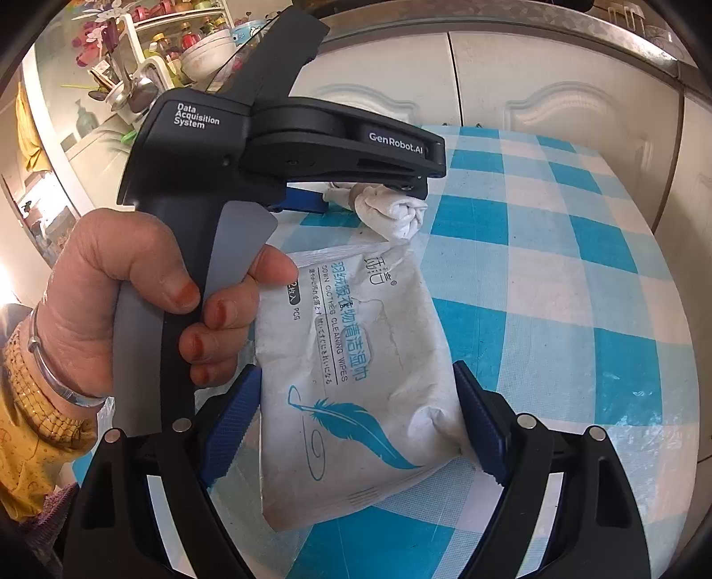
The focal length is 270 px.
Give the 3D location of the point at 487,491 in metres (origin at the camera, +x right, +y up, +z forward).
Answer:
(0.054, -0.081, 0.082)

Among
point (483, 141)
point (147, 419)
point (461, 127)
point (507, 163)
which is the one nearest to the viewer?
point (147, 419)

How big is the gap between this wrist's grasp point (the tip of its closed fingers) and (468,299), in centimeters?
7.2

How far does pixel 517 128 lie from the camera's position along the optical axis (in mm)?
300

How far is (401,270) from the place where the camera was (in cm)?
13.9

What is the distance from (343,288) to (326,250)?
0.098 ft

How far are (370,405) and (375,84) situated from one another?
43.0 centimetres

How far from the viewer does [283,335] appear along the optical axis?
0.408ft

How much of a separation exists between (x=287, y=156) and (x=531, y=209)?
19.6cm

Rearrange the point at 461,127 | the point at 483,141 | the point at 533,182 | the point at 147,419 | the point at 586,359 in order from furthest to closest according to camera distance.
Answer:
the point at 461,127 > the point at 483,141 > the point at 533,182 > the point at 586,359 > the point at 147,419

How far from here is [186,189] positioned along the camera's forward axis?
78 mm

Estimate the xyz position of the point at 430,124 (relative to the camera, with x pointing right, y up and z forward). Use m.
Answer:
(0.111, 0.264, 0.354)

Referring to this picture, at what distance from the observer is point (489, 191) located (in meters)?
0.208

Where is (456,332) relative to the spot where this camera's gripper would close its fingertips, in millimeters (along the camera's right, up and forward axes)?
(50, 17, 6)

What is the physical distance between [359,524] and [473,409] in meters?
0.069

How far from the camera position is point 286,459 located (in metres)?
0.090

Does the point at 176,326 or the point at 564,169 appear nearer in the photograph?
the point at 176,326

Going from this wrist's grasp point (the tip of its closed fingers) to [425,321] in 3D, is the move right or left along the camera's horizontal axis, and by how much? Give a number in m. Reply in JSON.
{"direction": "right", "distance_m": 0.028}

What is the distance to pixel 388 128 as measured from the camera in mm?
92

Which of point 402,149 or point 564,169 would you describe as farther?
point 564,169

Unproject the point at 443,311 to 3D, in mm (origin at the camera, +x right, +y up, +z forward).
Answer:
(47, -9, 145)

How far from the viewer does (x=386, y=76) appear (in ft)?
1.024

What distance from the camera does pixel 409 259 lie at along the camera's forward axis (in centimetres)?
14.4

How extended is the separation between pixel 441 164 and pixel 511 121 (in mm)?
336

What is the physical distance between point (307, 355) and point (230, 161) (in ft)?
0.276

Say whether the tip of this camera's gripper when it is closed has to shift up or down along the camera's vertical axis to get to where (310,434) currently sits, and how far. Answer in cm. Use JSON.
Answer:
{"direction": "down", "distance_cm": 1.8}

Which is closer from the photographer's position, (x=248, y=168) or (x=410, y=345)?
(x=248, y=168)
